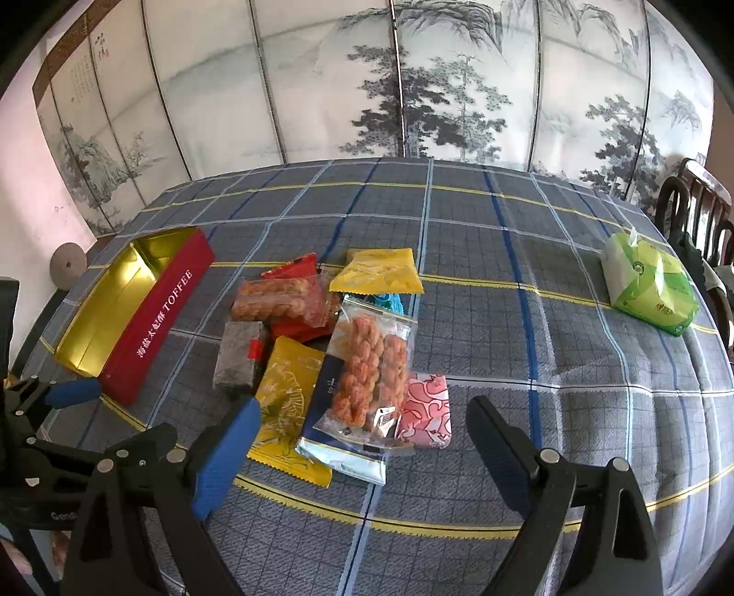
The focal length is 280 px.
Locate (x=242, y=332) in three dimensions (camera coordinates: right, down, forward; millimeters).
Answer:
(-97, 12, 216)

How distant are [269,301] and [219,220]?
287 mm

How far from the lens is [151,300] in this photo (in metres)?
0.234

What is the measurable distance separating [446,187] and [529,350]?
30.9 centimetres

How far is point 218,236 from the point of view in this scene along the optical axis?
379mm

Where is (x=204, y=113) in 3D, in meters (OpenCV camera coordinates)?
(-0.658, -0.851, 0.810)

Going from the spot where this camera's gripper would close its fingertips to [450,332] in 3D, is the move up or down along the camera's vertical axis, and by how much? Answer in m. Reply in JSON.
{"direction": "up", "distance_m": 0.024}

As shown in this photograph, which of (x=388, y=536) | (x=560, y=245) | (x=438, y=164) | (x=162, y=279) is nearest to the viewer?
(x=388, y=536)

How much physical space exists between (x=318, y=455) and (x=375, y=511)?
54mm

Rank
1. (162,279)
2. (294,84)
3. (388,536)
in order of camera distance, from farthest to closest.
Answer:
(294,84) > (162,279) > (388,536)

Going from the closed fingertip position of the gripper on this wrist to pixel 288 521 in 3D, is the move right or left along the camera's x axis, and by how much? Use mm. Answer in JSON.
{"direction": "left", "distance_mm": 48}

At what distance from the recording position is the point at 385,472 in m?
0.163

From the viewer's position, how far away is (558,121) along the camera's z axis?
64.4cm

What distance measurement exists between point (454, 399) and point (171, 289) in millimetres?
304

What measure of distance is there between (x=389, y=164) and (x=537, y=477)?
21.45 inches

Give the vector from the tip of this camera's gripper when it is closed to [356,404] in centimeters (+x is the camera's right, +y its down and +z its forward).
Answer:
(-0.4, 1.2, 2.2)

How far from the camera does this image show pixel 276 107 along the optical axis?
2.682ft

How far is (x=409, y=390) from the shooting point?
6.75 inches

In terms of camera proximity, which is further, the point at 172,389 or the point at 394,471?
the point at 172,389

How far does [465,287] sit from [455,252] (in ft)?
0.185

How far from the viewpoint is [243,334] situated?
214mm

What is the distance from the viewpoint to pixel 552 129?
0.679m

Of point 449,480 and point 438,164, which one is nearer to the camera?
point 449,480

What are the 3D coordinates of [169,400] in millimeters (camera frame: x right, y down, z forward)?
(-177, 77, 207)

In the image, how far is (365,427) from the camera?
0.149m

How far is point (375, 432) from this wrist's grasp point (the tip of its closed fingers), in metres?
0.036

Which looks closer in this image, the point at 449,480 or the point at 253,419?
the point at 253,419
